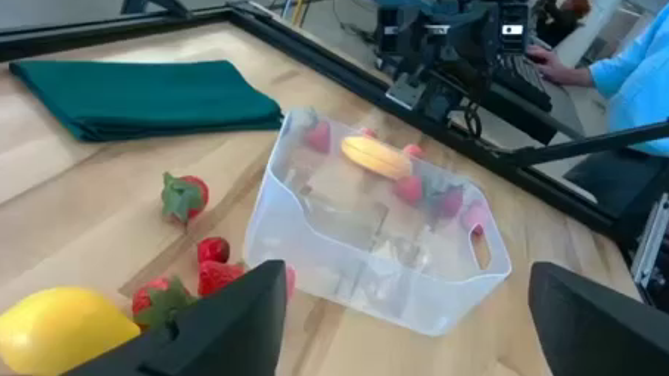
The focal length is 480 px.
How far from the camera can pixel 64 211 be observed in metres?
0.30

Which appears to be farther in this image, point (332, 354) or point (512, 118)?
point (512, 118)

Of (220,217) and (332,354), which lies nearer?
(332,354)

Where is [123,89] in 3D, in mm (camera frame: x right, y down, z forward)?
(-183, -85, 427)

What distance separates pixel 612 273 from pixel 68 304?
0.65 metres

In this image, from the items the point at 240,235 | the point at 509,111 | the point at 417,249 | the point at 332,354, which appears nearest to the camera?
the point at 332,354

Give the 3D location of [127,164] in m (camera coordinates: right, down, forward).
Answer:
(-0.147, -0.017, 0.349)

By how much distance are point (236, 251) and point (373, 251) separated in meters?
0.11

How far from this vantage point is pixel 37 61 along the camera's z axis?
17.07 inches

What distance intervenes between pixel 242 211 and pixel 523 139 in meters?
0.78

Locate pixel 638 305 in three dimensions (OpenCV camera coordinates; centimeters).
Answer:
(5.2, 2.0, 7.7)

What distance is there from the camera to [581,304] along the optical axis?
82mm

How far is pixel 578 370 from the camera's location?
0.08 meters

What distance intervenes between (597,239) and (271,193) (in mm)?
587

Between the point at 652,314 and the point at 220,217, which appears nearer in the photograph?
the point at 652,314

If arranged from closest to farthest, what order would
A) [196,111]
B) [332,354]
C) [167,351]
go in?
[167,351]
[332,354]
[196,111]

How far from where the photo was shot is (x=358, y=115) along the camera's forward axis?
66.9 centimetres

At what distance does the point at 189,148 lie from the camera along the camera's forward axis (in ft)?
1.28

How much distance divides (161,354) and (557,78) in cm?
131.9

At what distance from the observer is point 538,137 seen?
1.00 m

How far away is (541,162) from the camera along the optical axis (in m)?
0.78

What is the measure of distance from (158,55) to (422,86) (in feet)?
1.28

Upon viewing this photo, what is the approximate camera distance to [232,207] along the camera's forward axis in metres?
0.36
